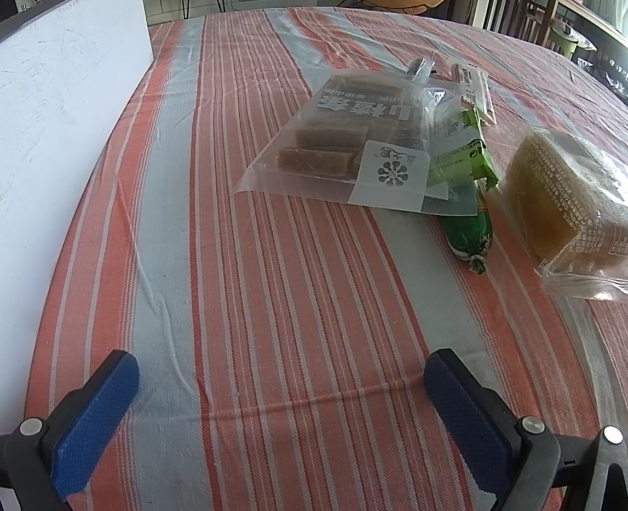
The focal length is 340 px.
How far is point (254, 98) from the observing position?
0.705 feet

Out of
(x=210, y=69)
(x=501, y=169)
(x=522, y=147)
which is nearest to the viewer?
(x=522, y=147)

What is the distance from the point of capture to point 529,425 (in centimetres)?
6.4

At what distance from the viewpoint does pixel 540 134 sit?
0.135 meters

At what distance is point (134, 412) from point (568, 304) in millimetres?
197

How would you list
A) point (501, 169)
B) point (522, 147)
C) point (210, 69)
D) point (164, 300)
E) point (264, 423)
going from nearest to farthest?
point (264, 423)
point (164, 300)
point (522, 147)
point (501, 169)
point (210, 69)

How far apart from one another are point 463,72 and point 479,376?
0.252m

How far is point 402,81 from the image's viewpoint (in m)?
0.185

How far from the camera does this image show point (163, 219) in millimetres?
146

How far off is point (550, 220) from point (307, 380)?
126mm

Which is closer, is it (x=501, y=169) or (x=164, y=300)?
(x=164, y=300)

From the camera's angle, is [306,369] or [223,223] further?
[223,223]

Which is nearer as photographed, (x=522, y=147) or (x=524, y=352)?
(x=524, y=352)

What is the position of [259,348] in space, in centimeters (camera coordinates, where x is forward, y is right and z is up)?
(11.4, -1.9, -3.3)

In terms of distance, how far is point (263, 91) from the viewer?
8.73 inches

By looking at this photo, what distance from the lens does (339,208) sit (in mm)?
157

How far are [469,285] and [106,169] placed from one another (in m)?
0.202

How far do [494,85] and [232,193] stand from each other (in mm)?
297

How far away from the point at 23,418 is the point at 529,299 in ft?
0.737

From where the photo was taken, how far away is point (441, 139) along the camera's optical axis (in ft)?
0.473

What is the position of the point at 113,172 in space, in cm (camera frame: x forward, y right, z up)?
(16.4, -11.4, 4.8)

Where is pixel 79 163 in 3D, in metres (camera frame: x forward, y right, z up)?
(0.147, -0.128, 0.051)

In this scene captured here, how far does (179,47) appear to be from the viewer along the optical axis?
286mm
